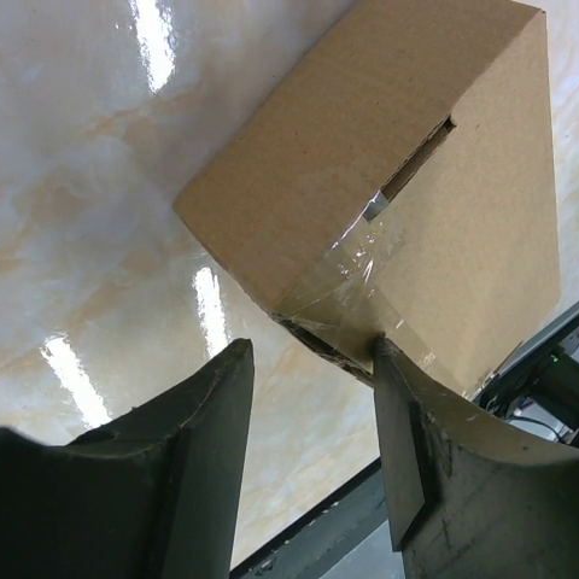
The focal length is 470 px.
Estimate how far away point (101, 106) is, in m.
0.110
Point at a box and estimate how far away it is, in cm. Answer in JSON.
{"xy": [380, 202], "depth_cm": 10.6}
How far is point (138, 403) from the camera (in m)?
0.171
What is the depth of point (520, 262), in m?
0.176
